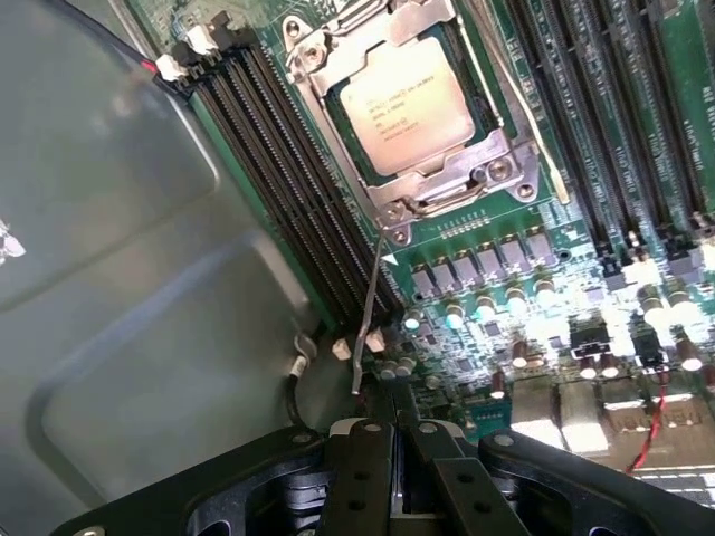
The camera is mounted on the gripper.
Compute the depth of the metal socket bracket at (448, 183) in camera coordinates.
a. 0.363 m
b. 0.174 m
b
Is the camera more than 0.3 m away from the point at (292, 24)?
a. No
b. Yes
a
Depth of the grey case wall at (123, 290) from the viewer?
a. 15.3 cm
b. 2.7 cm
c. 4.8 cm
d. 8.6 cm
a
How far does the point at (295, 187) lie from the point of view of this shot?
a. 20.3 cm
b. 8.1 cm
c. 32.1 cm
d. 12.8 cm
a
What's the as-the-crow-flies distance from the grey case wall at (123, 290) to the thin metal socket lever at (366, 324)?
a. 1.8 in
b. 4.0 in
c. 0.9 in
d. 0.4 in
b
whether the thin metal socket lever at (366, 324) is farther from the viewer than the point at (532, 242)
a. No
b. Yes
b
